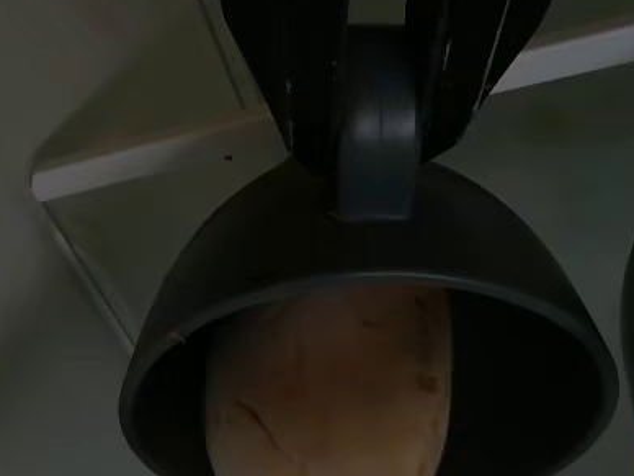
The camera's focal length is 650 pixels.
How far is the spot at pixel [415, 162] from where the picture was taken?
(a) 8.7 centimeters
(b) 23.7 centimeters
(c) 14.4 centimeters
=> a
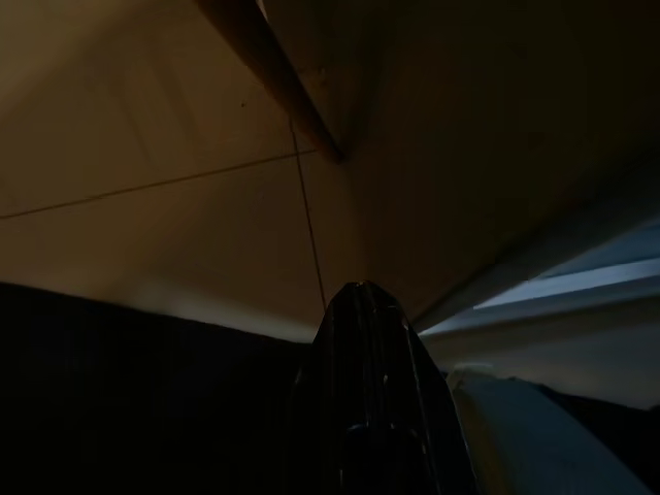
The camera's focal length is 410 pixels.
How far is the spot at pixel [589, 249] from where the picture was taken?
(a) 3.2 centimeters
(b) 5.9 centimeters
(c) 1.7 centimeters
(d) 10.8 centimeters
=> d
